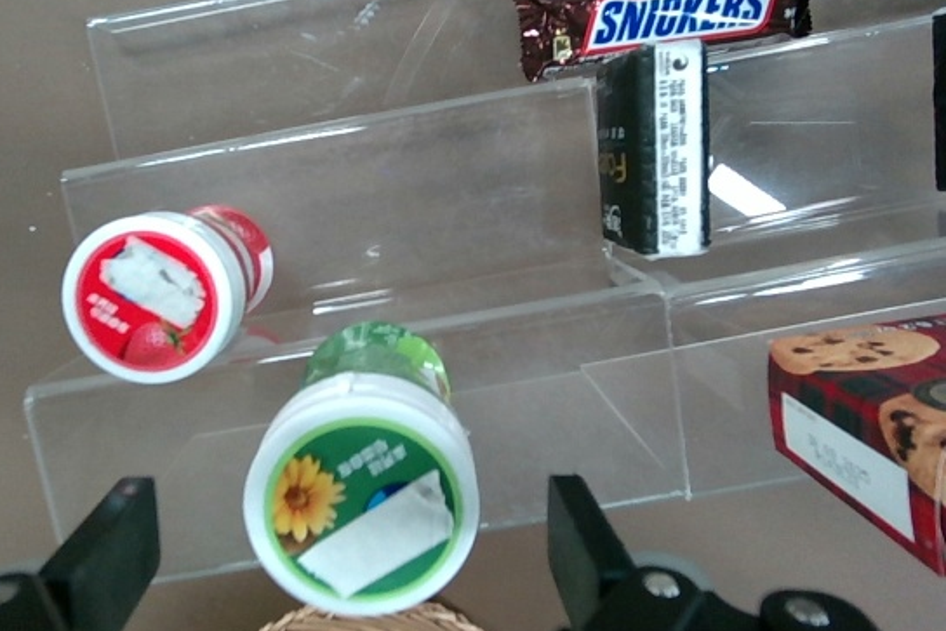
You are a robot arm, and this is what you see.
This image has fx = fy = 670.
**Along the viewing direction, how far away is the green gum? Measure in centimeters. A rough figure will do.**
15

